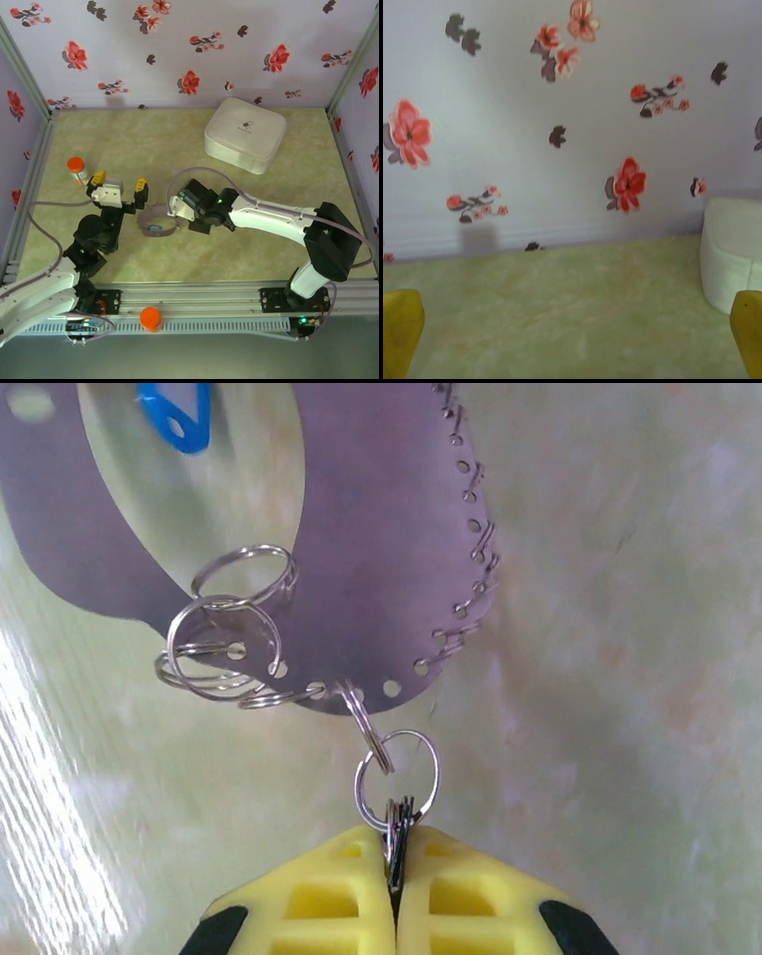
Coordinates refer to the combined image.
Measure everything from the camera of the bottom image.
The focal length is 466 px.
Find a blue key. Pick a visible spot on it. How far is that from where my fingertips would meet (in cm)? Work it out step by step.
Where the fingertips would meet: at (393, 851), depth ≈ 9.3 cm
Blue key: at (180, 412), depth ≈ 14.2 cm
Ahead = object depth - fingertip depth = 14.2 - 9.3 = 4.9 cm
Right of the fingertips ≈ -6.5 cm
Down from the fingertips ≈ -11.6 cm
Total distance = √(ahead² + right² + down²) = √(4.9² + (-6.5)² + (-11.6)²) = 14.2 cm
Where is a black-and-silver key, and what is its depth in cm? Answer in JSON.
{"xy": [400, 818], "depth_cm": 9.1}
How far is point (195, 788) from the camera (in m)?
0.155
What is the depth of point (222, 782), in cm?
15.7
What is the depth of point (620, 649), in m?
0.203
